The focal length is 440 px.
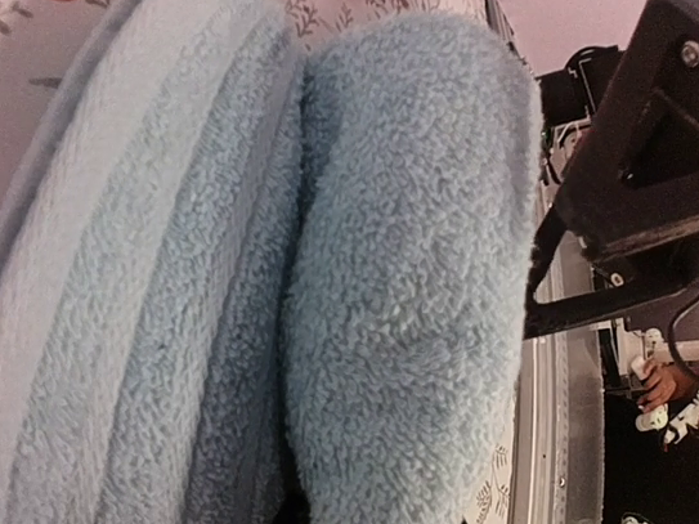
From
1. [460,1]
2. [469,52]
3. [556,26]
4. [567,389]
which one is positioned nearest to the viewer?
[469,52]

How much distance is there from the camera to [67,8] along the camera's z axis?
2.76 inches

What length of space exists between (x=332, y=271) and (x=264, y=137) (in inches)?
1.38

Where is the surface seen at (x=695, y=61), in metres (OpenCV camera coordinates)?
(0.083, -0.050, 0.076)

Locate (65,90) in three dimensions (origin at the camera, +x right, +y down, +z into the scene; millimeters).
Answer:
(-55, -33, 69)

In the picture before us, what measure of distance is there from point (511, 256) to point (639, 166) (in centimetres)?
4.4

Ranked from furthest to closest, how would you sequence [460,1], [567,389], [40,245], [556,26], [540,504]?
[556,26] → [567,389] → [460,1] → [540,504] → [40,245]

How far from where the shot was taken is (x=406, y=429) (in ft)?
0.20

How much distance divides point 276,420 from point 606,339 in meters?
0.89

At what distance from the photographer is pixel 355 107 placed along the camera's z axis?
0.08 m

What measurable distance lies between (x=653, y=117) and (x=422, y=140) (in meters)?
0.06

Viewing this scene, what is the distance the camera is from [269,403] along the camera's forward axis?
0.266 feet

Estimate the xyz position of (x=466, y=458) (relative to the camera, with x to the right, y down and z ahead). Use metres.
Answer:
(0.018, 0.031, 0.063)

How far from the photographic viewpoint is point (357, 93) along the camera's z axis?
0.09m

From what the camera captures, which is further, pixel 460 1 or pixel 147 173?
pixel 460 1

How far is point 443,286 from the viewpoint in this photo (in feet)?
0.23

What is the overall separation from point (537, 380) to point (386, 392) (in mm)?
275

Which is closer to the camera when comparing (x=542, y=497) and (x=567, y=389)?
(x=542, y=497)

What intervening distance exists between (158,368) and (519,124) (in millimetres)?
78

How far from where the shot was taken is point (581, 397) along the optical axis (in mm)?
452

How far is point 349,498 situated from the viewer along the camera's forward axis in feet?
0.20

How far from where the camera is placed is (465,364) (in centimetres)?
6.7

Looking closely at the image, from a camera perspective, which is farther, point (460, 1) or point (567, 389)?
point (567, 389)
